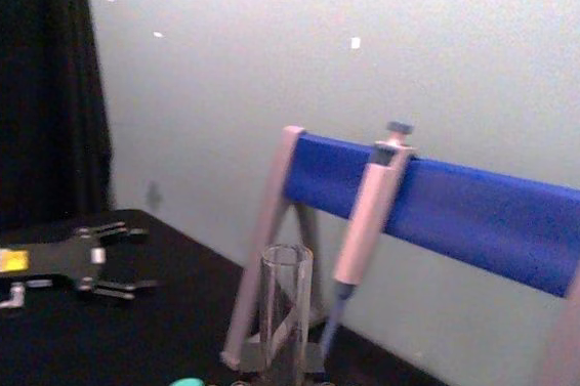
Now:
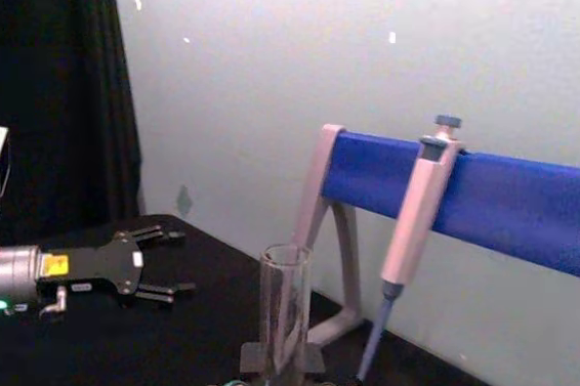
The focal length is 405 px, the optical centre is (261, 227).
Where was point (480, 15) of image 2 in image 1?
[434, 27]
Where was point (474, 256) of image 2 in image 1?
[427, 256]
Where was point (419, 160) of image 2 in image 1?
[372, 164]
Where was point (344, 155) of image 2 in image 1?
[304, 156]
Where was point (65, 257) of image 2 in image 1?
[23, 253]
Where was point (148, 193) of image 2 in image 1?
[118, 187]
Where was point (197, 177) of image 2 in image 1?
[166, 173]
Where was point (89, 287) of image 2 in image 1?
[46, 283]
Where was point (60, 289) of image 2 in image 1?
[15, 285]
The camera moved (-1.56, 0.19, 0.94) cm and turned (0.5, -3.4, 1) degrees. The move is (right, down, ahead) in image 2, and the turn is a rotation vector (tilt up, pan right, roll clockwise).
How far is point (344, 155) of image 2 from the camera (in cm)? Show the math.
Match in image 1: (304, 156)
Lens distortion: small
With the camera's turn undone = (304, 156) rotated by (-0.5, 3.4, -1) degrees = (327, 158)
Shift in x = 327 - 344 = -17 px
Pixels from centre = 327 - 261 = 66 px
Depth = (focal length * move right - pixels from centre * move ahead) / shift = (405 * (-1.56) - 66 * 0.94) / (-17) = (-631.8 - 62.04) / (-17) = -693.84 / (-17) = 40.8 cm
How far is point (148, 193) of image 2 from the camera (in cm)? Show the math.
Match in image 1: (118, 187)
Lens distortion: small
With the camera's turn undone = (118, 187) rotated by (-0.5, 3.4, -1) degrees = (144, 194)
Shift in x = 144 - 148 = -4 px, too small to triangulate
Estimated depth: about 102.6 cm
